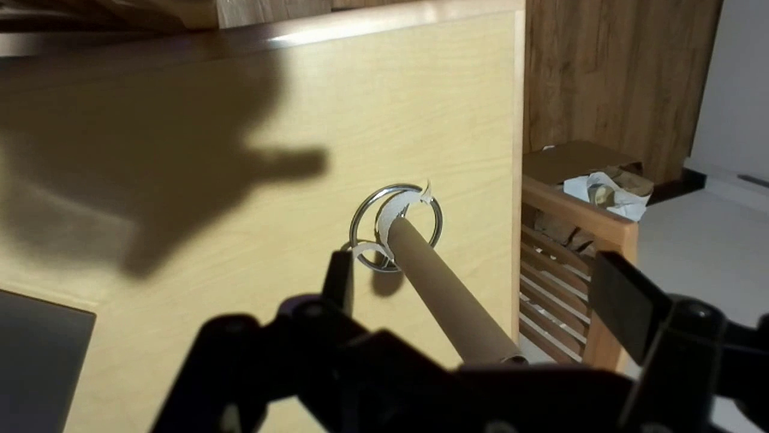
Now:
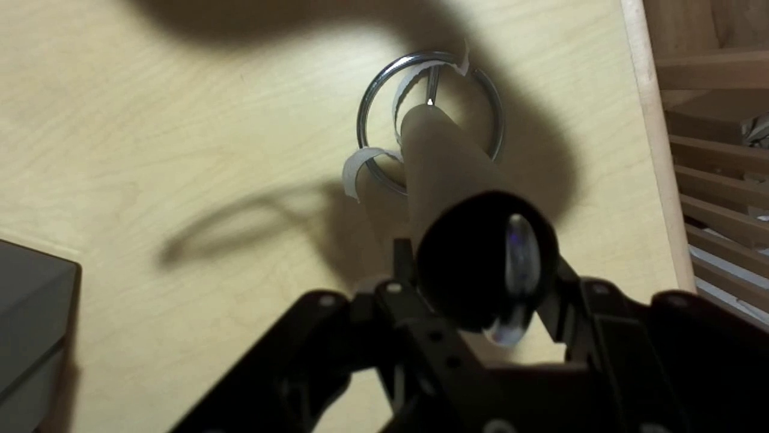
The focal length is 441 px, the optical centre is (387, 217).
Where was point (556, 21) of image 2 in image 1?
[478, 175]
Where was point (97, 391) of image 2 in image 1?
[80, 417]
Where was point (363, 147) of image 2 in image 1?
[352, 237]
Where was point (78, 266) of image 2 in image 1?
[94, 315]
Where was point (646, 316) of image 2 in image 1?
on the gripper
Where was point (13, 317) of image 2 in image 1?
[78, 371]
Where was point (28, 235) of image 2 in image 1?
[48, 289]
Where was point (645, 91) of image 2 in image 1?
[514, 218]
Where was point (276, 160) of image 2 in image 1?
[289, 241]
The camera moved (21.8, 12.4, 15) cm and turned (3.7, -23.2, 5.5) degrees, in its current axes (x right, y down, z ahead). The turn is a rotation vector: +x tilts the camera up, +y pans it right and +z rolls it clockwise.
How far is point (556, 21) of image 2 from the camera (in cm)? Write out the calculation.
In image 1: (478, 175)
Lens distortion: small
Corrected for the turn = (478, 175) rotated by (-3.7, 23.2, -5.5) degrees = (688, 179)
Parallax in y = 179 - 21 = 158 px
Pixels from centre = 179 - 217 = -38 px
Depth = (focal length · move down - pixels from centre · move ahead) / parallax = (441 · 12.4 - (-38) · 15) / 158 = (5468.4 - (-570)) / 158 = 6038.4 / 158 = 38.2 cm
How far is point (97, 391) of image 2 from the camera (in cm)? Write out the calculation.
In image 1: (80, 417)
Lens distortion: small
Corrected for the turn = (80, 417) rotated by (-3.7, 23.2, -5.5) degrees = (309, 434)
Parallax in x = 309 - 97 = 212 px
Pixels from centre = 309 - 387 = -78 px
Depth = (focal length · move right - pixels from centre · move ahead) / parallax = (441 · 21.8 - (-78) · 15) / 212 = (9613.8 - (-1170)) / 212 = 10783.8 / 212 = 50.9 cm
